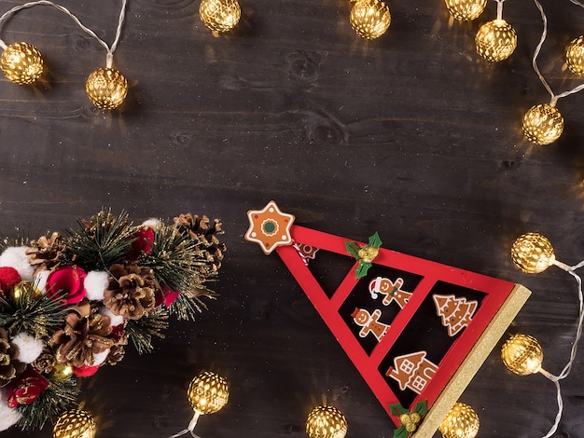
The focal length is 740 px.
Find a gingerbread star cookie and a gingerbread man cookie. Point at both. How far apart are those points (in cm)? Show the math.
Gingerbread star cookie: pixel (270, 227), depth ~ 56.0 cm
Gingerbread man cookie: pixel (369, 322), depth ~ 57.1 cm
Gap across the image ~ 10.7 cm
Depth gap = 57.1 - 56.0 = 1.1 cm
Distance = sqrt(gap across the image**2 + depth gap**2) = sqrt(10.7**2 + 1.1**2) = 10.8 cm
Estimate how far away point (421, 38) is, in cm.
57.8
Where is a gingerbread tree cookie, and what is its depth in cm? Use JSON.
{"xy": [454, 312], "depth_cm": 56.7}
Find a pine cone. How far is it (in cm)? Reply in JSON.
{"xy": [203, 240], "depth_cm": 48.8}
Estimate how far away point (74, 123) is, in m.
0.569
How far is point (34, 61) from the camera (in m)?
0.548
